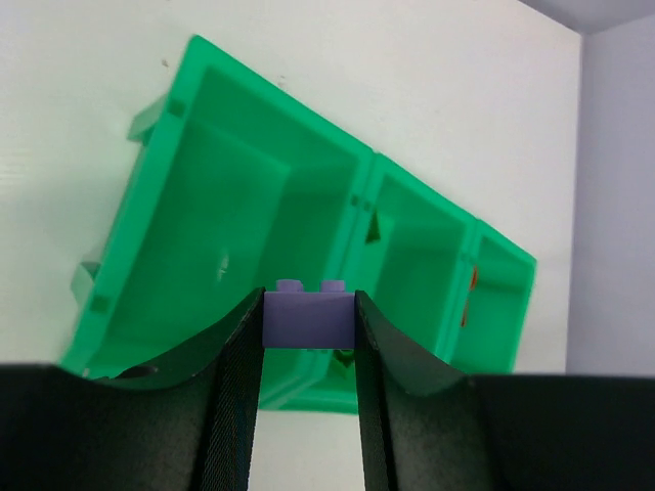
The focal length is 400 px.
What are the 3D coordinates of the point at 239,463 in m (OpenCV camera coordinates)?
(-0.022, 0.055, 0.100)

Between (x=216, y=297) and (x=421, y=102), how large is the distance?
0.864 ft

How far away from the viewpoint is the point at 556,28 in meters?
0.530

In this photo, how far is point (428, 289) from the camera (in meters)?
0.321

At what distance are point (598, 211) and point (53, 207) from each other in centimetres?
69.4

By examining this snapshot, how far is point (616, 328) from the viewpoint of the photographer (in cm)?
61.4

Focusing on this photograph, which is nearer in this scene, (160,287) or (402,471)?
(402,471)

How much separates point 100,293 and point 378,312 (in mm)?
115

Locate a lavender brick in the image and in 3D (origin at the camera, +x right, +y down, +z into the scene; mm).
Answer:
[309, 316], at (-6, 23, 134)

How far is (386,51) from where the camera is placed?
0.350 metres

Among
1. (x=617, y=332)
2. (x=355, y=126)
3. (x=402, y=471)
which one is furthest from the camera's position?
(x=617, y=332)

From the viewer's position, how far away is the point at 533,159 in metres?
0.522

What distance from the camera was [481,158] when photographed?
17.73 inches

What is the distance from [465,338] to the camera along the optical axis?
41.1cm

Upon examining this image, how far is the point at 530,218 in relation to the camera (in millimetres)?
531

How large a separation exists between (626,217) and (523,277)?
1.081 ft

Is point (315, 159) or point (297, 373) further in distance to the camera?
point (315, 159)

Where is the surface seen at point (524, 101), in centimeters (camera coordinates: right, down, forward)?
(24.8, -18.3, 49.6)
